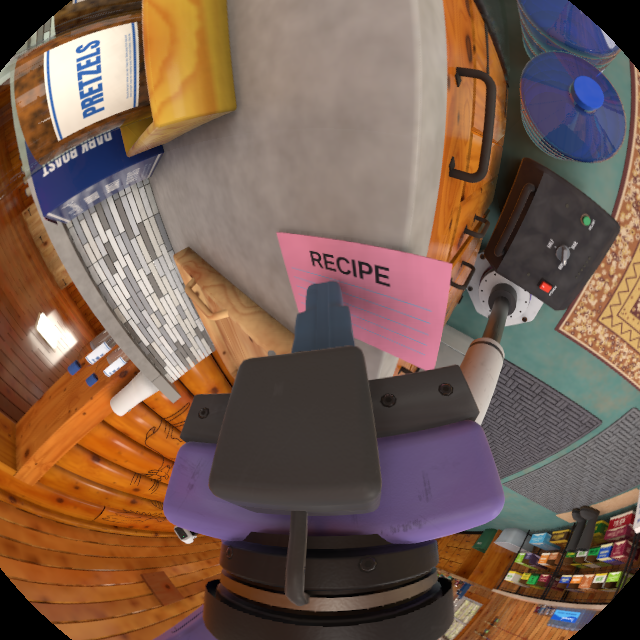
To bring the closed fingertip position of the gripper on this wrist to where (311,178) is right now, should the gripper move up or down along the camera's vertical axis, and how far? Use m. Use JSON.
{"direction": "up", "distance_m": 0.068}

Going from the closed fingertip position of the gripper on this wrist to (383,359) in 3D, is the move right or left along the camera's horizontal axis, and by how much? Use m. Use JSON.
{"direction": "right", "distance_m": 0.043}

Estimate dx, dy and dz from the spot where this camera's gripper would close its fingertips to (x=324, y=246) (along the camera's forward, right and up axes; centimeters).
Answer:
(-1.1, -0.2, 3.3)

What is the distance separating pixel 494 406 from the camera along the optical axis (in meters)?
1.168

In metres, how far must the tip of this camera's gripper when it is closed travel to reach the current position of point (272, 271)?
0.082

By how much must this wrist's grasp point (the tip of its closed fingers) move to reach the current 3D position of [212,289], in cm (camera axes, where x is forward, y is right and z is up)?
(14.6, -14.9, 2.8)

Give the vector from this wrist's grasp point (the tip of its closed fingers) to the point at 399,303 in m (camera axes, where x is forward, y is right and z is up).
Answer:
(-0.027, 0.040, -0.003)

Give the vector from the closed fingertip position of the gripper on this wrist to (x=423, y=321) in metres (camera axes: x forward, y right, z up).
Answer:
(-0.033, 0.052, -0.013)

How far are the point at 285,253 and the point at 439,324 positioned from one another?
0.122 m

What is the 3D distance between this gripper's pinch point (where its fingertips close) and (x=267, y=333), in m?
0.121

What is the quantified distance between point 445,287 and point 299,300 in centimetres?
12.8

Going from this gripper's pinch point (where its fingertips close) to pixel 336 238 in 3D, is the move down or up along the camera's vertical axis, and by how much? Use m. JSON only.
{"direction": "up", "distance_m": 0.036}

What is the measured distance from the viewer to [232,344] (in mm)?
512

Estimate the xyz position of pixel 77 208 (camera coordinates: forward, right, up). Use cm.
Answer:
(22.5, -39.6, 18.2)

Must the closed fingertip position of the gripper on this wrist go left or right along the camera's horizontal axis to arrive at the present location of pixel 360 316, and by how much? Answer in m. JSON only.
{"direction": "right", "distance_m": 0.023}

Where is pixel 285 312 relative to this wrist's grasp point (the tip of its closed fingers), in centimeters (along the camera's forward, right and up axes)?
(8.8, -3.9, -0.5)

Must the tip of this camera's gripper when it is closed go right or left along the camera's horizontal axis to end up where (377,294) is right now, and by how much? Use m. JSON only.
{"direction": "right", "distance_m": 0.029}

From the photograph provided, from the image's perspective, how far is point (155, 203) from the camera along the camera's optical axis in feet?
1.356

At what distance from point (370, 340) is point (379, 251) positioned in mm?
70

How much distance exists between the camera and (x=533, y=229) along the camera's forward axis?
1.078ft
